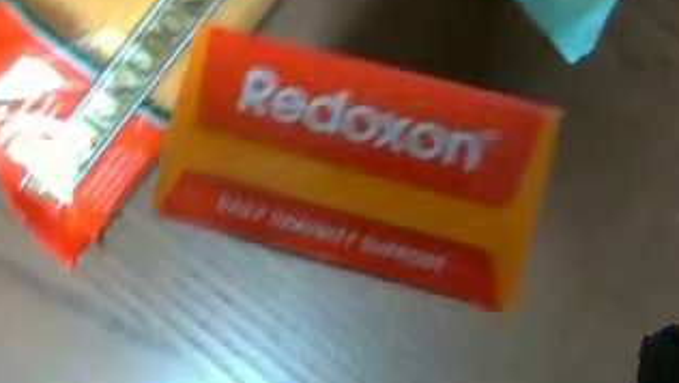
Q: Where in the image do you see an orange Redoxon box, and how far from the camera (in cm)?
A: (362, 166), 12 centimetres
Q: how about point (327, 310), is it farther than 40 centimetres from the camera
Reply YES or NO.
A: NO.
